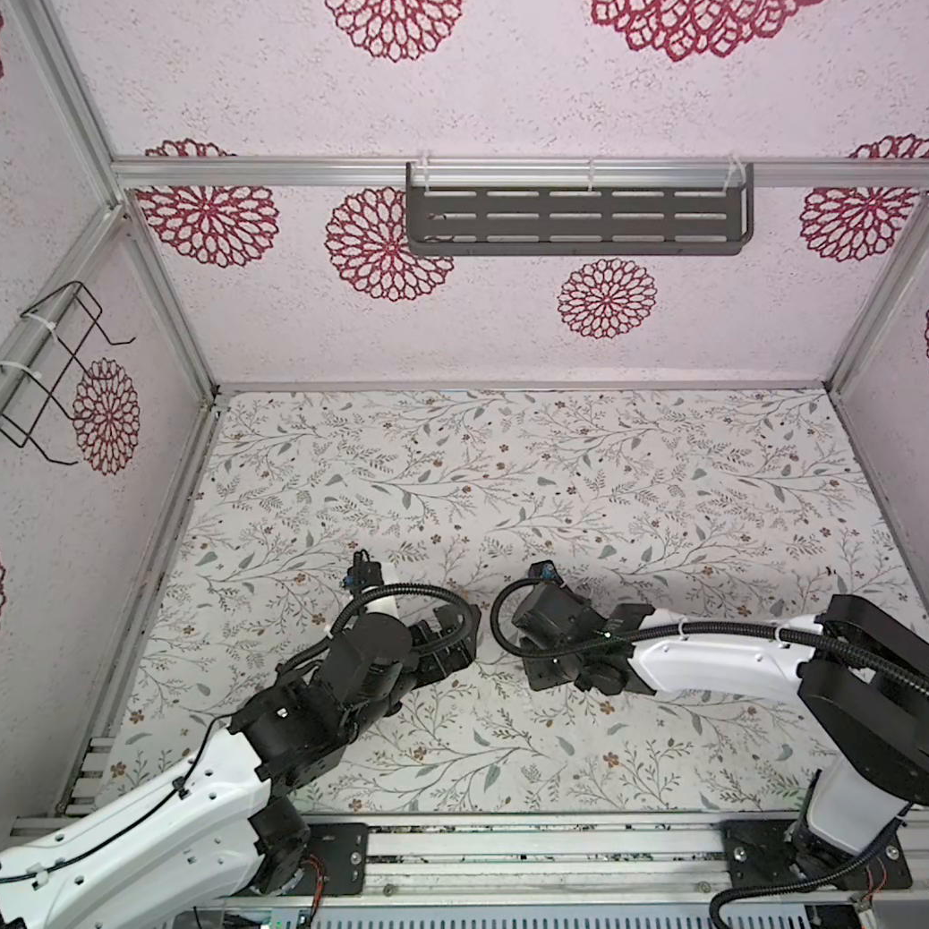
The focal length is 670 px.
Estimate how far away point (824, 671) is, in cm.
46.8
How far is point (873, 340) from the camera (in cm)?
116.7
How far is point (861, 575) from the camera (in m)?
0.990
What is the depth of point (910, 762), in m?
0.447
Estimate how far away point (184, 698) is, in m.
0.873
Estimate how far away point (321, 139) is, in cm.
92.7
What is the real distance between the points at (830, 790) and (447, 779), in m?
0.428
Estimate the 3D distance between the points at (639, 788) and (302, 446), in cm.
74.2
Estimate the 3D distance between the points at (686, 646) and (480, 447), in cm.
62.4
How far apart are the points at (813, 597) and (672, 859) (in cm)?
41.6
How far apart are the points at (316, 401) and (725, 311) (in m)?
0.749
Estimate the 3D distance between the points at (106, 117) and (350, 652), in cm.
81.2
